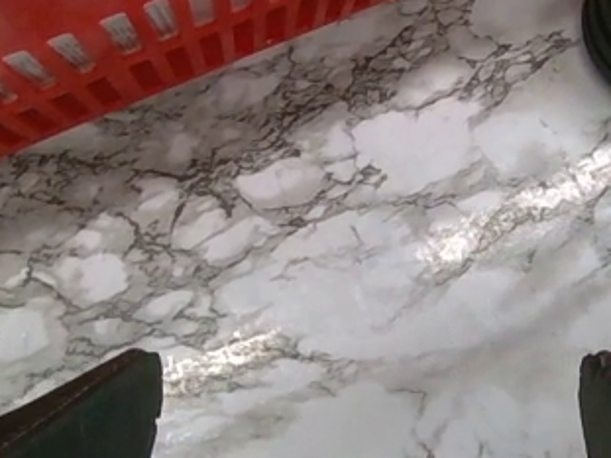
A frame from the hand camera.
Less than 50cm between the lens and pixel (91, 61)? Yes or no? Yes
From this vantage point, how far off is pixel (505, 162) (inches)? 14.6
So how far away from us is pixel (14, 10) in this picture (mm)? 233
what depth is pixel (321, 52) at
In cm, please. 37.8
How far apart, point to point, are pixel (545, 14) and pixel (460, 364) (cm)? 18.2
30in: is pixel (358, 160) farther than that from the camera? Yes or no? No
